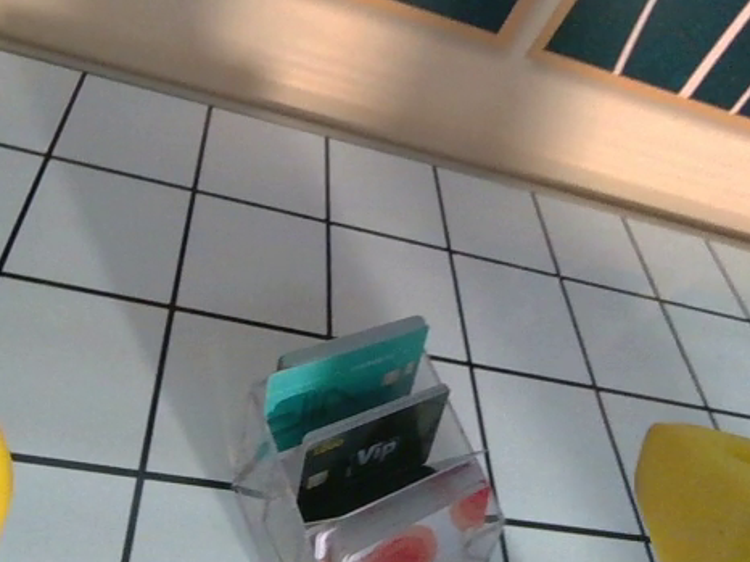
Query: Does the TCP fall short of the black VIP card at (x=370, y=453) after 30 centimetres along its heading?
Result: Nope.
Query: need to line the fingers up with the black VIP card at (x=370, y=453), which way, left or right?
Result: To bring the tool in line with the black VIP card at (x=370, y=453), nudge it right.
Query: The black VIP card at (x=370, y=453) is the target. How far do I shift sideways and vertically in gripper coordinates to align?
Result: Aligning the claw with the black VIP card at (x=370, y=453) in the gripper's own frame takes 2.6 centimetres to the right and 16.3 centimetres down.
